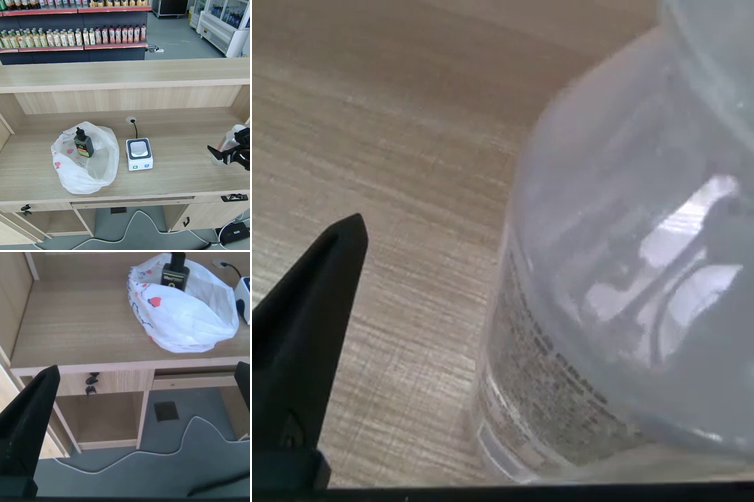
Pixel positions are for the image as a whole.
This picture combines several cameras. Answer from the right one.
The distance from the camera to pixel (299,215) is 21.3 centimeters.
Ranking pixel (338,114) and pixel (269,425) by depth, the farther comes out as pixel (338,114).
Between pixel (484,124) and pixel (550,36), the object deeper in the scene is pixel (550,36).
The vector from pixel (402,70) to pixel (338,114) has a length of 4.8 centimeters.
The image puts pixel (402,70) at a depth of 26.5 centimeters.
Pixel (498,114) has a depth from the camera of 25.8 centimeters.
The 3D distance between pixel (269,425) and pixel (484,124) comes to 20.7 centimeters.
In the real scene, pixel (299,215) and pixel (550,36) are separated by 19.4 centimeters, point to point.
